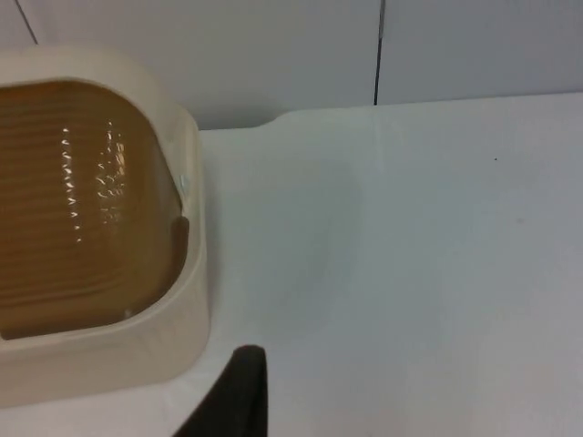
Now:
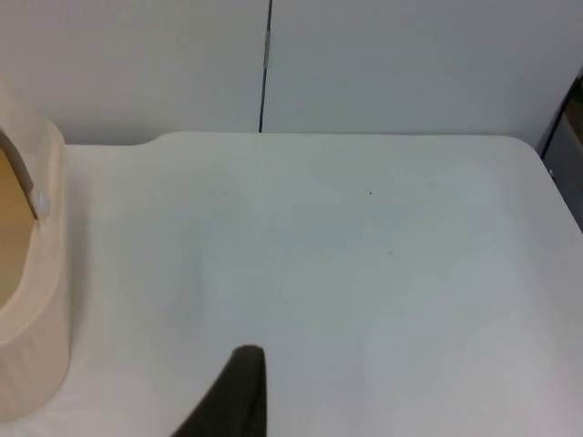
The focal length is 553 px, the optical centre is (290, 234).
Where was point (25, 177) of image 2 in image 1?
[169, 162]
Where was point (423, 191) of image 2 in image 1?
[553, 155]
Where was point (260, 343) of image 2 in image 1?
[384, 313]
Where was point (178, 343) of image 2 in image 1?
[306, 312]
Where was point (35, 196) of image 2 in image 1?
[178, 178]
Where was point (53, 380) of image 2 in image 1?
[197, 343]
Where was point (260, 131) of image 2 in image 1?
[375, 104]
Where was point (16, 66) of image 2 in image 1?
[149, 59]
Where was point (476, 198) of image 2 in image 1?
out of view
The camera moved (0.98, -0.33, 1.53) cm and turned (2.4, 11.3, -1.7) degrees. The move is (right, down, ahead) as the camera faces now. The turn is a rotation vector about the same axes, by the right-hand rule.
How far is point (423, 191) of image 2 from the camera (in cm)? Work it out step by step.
Match in image 1: (553, 155)
Lens distortion: small
With the camera's turn undone = (553, 155) rotated by (-2.4, -11.3, 1.7) degrees = (430, 189)
Parallax in x = 430 - 423 = 7 px, too small to triangulate
Estimated depth ≈ 69.7 cm
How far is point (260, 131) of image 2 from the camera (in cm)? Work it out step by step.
Match in image 1: (375, 104)
Lens distortion: small
With the camera's turn undone = (375, 104) rotated by (-2.4, -11.3, 1.7) degrees = (268, 131)
Parallax in x = 268 - 260 = 8 px, too small to triangulate
Estimated depth ≈ 74.0 cm
